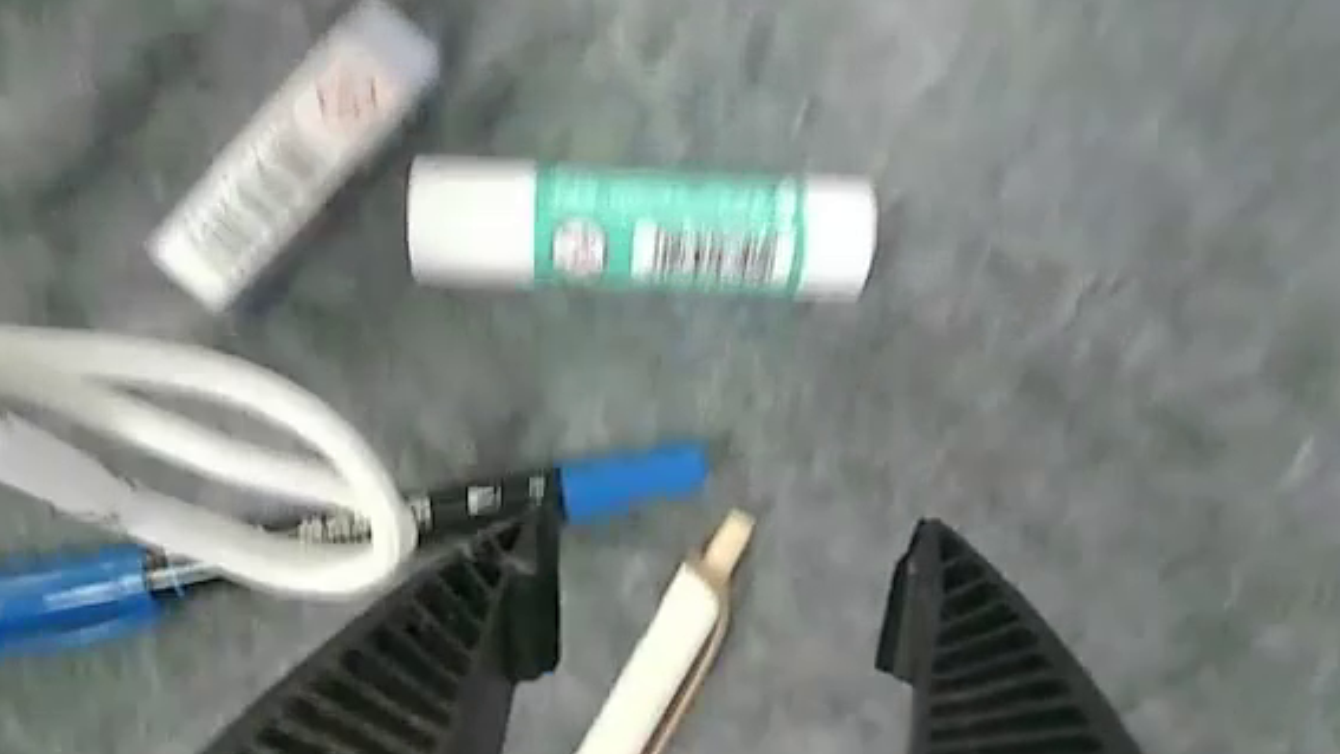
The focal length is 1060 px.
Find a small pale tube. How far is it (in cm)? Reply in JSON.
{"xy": [291, 152], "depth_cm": 19.3}
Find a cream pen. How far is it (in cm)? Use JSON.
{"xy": [615, 741], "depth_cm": 19.6}
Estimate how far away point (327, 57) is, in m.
0.195
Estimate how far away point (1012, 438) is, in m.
0.207
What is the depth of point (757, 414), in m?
0.207
